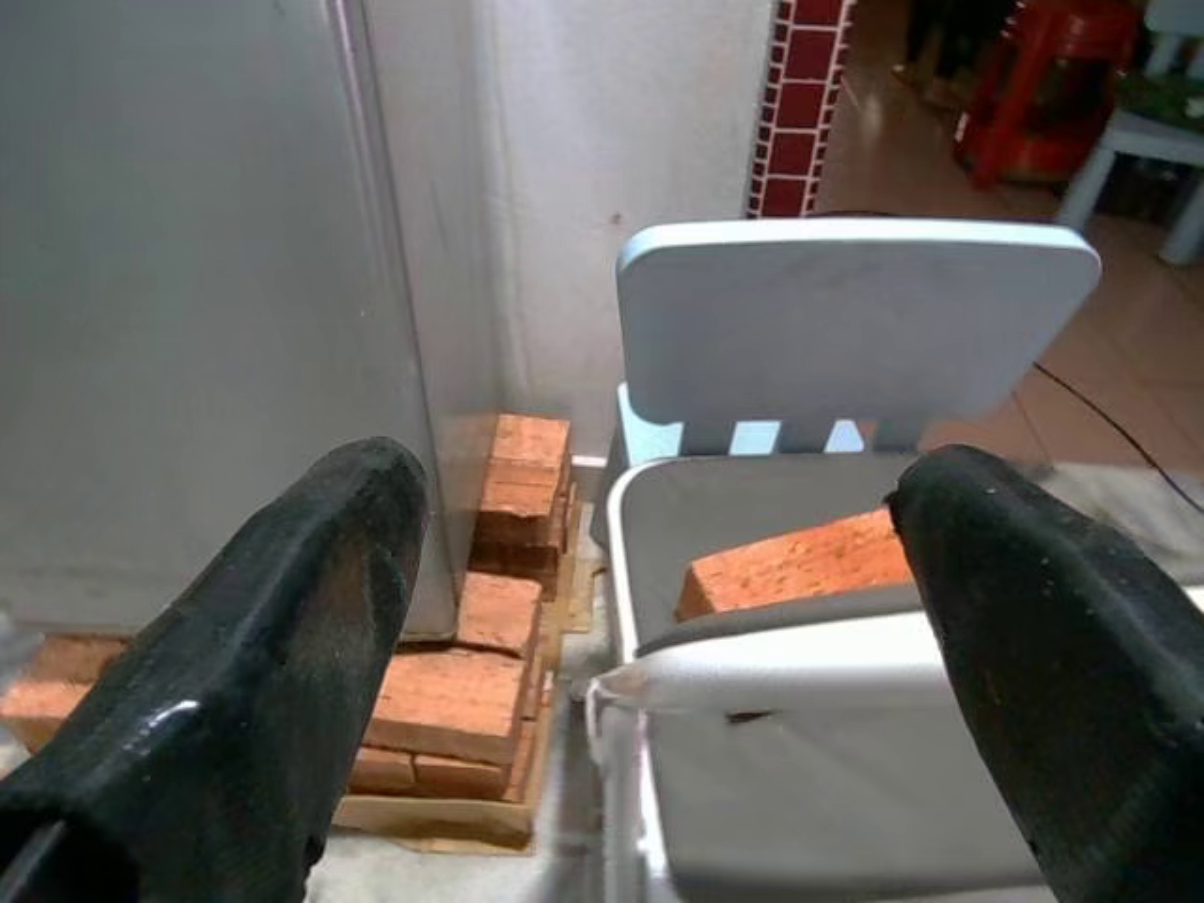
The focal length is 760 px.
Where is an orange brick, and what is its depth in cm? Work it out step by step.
Pixel: (444, 704)
Endpoints: (439, 755), (453, 649)
Apparent size = sqrt((453 - 439)**2 + (755 - 649)**2) = 107 px
Actual size ~ 10.1 cm
Depth = focal length * actual size / apparent size = 760 * 10.1 / 107 = 71.7 cm
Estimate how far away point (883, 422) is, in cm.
67.6
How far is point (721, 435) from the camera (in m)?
0.683
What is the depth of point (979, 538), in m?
0.083
